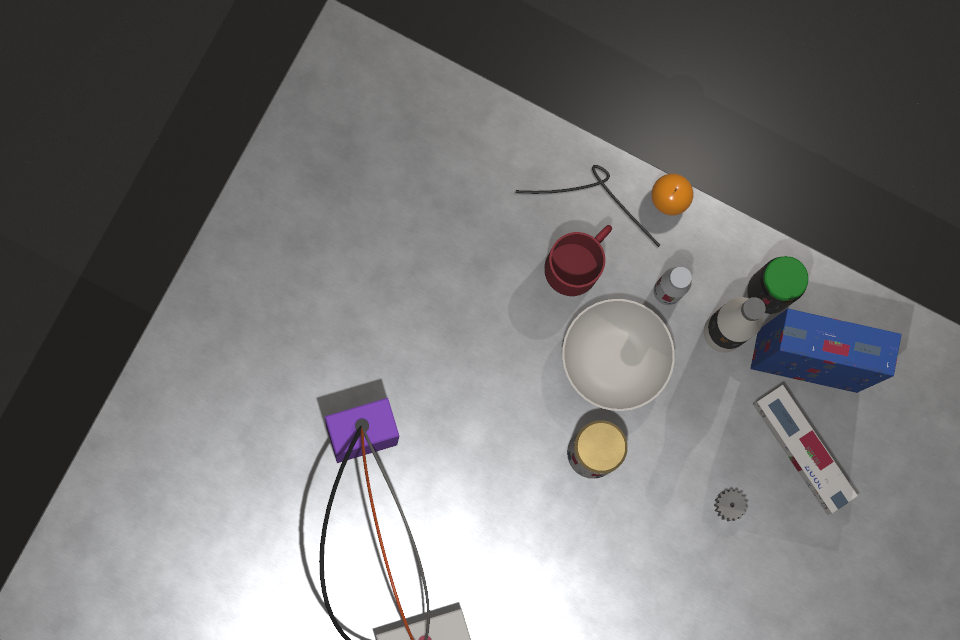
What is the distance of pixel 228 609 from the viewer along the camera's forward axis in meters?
2.901

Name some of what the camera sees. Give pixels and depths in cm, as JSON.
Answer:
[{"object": "box", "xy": [805, 450], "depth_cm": 294.9}, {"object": "bottle", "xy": [734, 323], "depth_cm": 283.3}]

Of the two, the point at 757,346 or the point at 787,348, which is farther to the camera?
the point at 757,346

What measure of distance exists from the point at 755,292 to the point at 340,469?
67.4cm

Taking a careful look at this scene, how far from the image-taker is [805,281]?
9.488ft

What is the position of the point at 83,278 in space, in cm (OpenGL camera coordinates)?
(-71.6, 7.5, -372.7)

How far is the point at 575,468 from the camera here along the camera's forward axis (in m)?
2.928

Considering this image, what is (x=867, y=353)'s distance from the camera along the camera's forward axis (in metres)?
2.795

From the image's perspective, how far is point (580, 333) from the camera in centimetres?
296.9

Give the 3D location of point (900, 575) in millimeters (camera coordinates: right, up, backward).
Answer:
(604, -367, -2966)

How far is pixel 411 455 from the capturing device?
2948 millimetres

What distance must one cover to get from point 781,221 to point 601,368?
3.143ft

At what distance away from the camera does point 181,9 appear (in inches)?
149.96

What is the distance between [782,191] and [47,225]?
1.348 metres

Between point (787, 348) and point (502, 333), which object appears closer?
point (787, 348)

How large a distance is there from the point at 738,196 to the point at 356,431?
4.176ft

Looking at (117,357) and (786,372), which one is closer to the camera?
(786,372)

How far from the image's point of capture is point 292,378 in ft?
9.690
